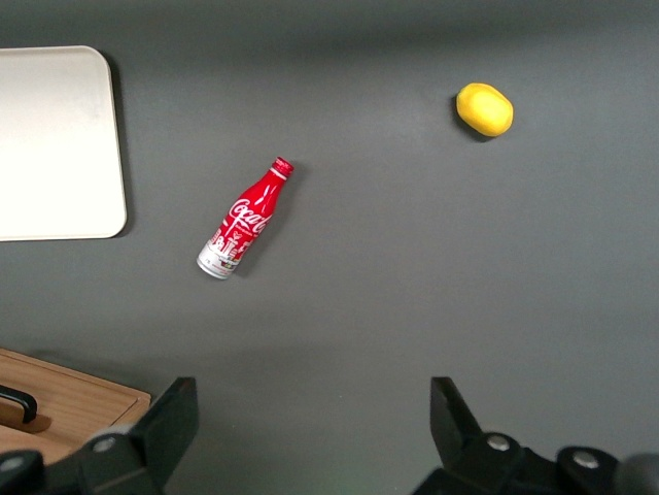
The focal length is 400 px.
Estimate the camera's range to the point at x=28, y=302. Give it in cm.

61.6

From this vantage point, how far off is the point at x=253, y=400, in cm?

64.0

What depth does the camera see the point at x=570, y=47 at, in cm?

54.7

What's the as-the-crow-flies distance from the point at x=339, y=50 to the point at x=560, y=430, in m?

0.686

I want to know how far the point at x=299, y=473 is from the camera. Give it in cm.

66.1

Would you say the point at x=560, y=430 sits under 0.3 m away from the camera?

no

